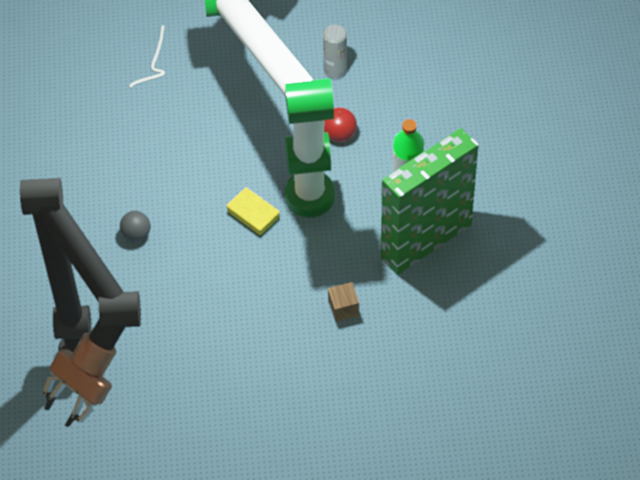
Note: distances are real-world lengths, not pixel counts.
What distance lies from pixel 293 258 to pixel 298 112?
1.503ft

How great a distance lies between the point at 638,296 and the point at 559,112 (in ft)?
1.639

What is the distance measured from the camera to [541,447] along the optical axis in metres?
3.769

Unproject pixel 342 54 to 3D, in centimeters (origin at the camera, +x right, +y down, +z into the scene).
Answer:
(5.0, -41.2, 422.2)

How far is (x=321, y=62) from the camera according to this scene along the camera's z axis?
169.98 inches

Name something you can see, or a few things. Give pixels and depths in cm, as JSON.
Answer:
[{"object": "can", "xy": [335, 51], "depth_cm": 420.5}, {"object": "sponge", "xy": [253, 212], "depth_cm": 405.7}]

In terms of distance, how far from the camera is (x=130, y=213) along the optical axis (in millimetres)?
4021

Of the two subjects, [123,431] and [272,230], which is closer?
[123,431]

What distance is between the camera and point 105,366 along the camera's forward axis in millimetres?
3435

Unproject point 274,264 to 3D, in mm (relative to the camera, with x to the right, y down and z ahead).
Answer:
(-96, 52, 4019)

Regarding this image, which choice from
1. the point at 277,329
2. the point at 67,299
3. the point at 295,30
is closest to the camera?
the point at 67,299

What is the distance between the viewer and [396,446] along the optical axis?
3.776 meters

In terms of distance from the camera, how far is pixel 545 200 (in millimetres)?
4096

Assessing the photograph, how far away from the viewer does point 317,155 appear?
3917mm

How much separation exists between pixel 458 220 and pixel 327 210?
11.30 inches

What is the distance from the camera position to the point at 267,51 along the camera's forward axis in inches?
149.92

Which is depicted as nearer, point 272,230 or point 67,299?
point 67,299

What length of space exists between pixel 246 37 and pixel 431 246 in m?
0.589
